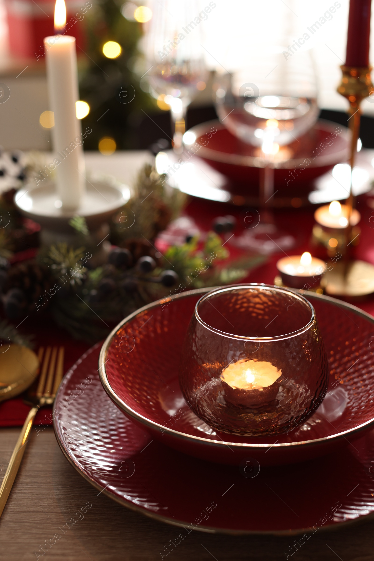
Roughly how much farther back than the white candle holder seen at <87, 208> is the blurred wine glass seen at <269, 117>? 13.4cm
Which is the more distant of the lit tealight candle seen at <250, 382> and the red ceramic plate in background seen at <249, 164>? the red ceramic plate in background
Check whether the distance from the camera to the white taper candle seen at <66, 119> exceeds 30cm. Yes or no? yes
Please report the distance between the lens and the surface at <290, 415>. 54.2cm
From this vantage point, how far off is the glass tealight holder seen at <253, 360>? 54.0cm
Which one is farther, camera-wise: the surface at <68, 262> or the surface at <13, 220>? the surface at <13, 220>
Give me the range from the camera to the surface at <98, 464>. 53.9cm
